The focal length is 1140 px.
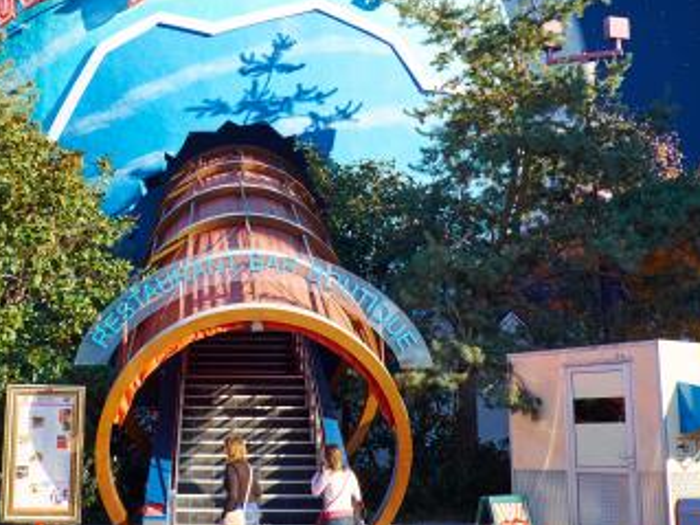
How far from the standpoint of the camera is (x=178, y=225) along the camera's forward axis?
2041cm

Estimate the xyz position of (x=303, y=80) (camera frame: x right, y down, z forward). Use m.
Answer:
(-1.06, -4.19, 26.01)

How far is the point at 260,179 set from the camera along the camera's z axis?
22.5 metres

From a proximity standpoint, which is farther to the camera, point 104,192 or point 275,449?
point 104,192

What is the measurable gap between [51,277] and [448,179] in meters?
7.74

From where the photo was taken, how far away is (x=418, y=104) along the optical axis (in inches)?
1067

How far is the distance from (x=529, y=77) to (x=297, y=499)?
9678mm

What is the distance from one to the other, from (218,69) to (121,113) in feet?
7.94

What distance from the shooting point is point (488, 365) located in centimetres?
1836

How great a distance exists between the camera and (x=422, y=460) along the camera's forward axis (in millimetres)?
20559

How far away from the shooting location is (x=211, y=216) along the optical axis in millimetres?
19087

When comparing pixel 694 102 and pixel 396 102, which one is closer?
pixel 396 102

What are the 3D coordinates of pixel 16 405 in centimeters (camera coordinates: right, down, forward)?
(-408, 175, 1375)

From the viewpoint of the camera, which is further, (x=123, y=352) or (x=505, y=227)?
(x=505, y=227)

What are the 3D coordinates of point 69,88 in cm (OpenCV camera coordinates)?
(-628, -388, 2492)

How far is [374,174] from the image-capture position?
2388cm

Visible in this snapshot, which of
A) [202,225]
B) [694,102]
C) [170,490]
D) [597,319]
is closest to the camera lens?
[170,490]

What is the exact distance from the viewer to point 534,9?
2176cm

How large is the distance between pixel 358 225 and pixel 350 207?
0.39 metres

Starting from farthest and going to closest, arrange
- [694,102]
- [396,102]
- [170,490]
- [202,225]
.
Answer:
[694,102] > [396,102] > [202,225] > [170,490]

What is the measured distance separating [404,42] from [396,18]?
0.71 m

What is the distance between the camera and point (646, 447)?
46.2ft

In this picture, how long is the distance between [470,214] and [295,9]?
8.25 meters
